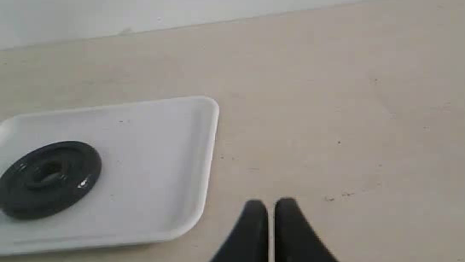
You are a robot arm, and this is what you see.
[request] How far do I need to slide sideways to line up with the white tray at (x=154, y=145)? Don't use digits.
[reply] Twelve centimetres left.
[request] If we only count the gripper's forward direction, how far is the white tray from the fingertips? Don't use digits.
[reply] Twenty-nine centimetres.
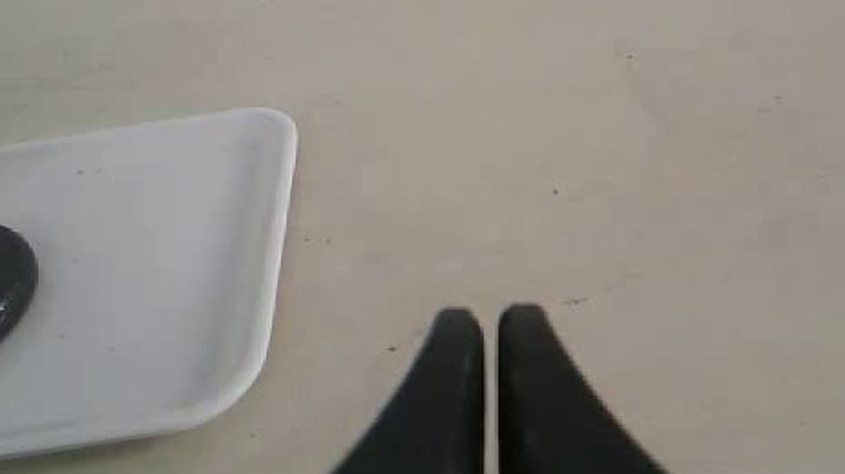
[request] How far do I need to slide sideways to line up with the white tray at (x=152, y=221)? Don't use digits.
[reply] Sixteen centimetres left.
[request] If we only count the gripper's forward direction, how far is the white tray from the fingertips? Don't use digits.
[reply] Twenty-eight centimetres.
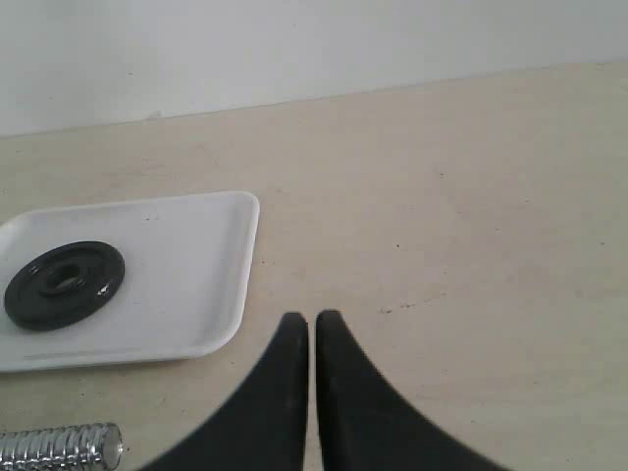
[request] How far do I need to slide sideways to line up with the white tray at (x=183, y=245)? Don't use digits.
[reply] Eleven centimetres left.
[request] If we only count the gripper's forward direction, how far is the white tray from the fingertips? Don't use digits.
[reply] Twenty-nine centimetres.
